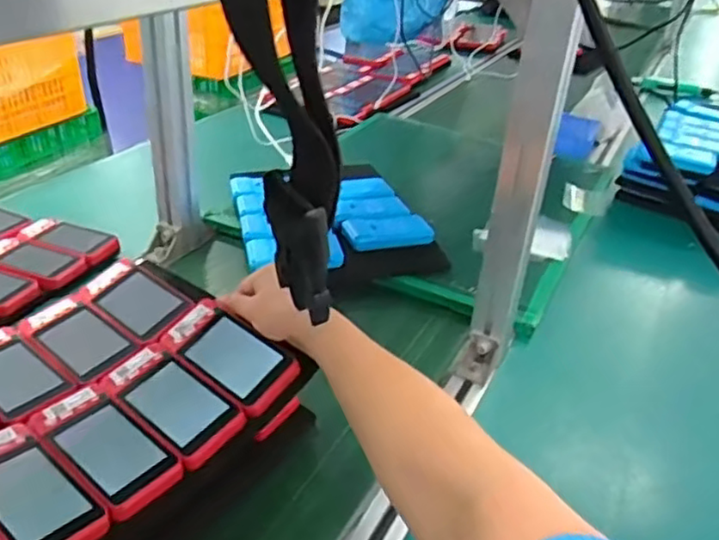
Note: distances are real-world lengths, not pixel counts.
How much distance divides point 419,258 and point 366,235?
0.077 meters

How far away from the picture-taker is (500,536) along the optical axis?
0.337m

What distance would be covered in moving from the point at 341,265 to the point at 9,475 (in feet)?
1.509

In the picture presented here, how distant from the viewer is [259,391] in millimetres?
556

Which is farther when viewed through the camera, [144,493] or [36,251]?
[36,251]

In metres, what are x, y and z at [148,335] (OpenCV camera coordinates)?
(-0.191, 0.060, 0.600)

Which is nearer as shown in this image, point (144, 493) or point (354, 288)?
point (144, 493)

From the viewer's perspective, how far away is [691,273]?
1.089 meters

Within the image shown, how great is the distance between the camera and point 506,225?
26.30 inches

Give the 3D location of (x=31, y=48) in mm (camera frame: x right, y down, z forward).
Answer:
(-906, -612, 1832)

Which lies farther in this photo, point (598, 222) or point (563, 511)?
point (598, 222)

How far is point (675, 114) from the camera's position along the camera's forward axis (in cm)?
123.5

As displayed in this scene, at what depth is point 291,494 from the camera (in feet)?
1.946

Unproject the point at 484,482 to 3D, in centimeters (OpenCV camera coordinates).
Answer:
(6.8, 11.5, 36.0)

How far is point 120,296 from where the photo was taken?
646 mm

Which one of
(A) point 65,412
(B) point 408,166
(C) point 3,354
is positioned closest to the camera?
(A) point 65,412

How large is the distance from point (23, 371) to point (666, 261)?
38.76 inches

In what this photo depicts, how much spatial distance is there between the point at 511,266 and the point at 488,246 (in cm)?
3.2

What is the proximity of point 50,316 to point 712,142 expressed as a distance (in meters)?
1.059

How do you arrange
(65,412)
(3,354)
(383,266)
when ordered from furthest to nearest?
(383,266) > (3,354) > (65,412)

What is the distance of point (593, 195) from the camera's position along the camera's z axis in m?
1.171

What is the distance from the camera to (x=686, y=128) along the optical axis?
117.9cm

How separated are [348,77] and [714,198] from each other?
92.4 cm
